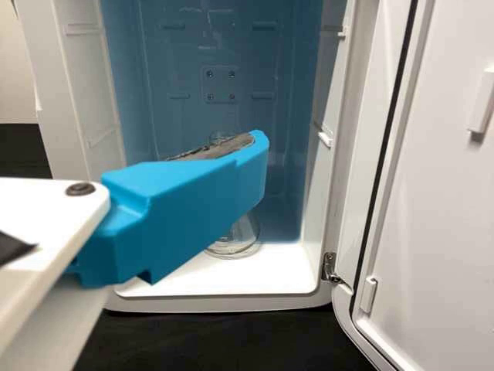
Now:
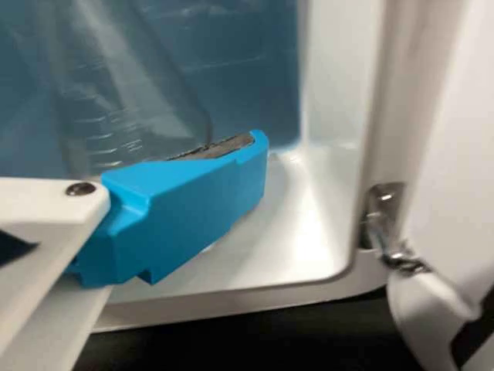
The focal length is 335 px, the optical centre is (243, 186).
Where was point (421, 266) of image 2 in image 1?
[340, 280]
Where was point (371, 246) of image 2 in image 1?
[326, 278]
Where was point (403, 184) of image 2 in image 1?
[335, 253]
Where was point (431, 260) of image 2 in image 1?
[342, 277]
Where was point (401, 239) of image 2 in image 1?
[334, 272]
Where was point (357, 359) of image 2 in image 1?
[319, 328]
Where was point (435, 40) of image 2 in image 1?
[338, 214]
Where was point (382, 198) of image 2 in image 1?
[329, 258]
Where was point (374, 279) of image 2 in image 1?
[328, 296]
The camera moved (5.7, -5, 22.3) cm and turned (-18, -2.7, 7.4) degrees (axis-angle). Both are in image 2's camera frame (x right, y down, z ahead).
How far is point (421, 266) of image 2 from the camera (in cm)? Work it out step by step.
In image 1: (340, 280)
Lens distortion: small
With the camera's turn undone = (340, 280) rotated by (18, 2.7, -7.4) degrees = (359, 159)
Disparity in y = 159 - 266 = -107 px
Pixels from centre = 159 - 186 = -27 px
Depth = (focal length × move down - pixels from centre × move ahead) / disparity = (335 × (-5) - (-27) × 22.3) / (-107) = (-1675 - (-602.1)) / (-107) = -1072.9 / (-107) = 10.0 cm
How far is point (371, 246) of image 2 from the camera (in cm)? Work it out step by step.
In image 1: (326, 278)
Lens distortion: small
With the camera's turn undone = (326, 278) rotated by (18, 2.7, -7.4) degrees = (345, 159)
Disparity in y = 159 - 246 = -87 px
Pixels from centre = 159 - 186 = -27 px
Depth = (focal length × move down - pixels from centre × move ahead) / disparity = (335 × (-5) - (-27) × 22.3) / (-87) = (-1675 - (-602.1)) / (-87) = -1072.9 / (-87) = 12.3 cm
